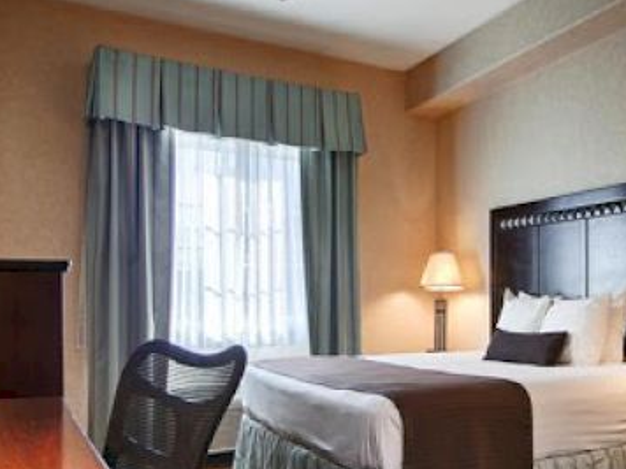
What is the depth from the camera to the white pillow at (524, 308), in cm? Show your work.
Opposite edges: (501, 307), (546, 314)
True span across the line of sight ≈ 29.0 cm
Apparent span = √((546 - 501)² + (314 - 307)²) = 46 px
Focal length ≈ 650 px
Depth = focal length · true span / apparent span = 650 · 29.0 / 46 = 409.8 cm
